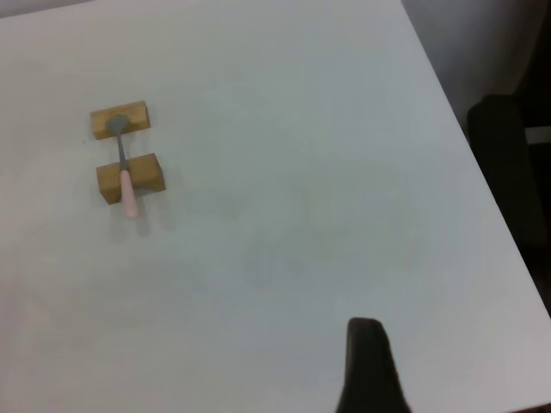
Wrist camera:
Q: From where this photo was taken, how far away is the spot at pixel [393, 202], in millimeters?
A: 534
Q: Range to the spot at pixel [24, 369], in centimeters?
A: 46.7
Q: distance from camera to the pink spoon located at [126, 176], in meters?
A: 0.522
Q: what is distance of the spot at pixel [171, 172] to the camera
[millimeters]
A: 564
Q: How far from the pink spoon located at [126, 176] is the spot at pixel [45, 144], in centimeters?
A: 13.4
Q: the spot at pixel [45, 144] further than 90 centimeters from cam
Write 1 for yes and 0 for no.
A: 0
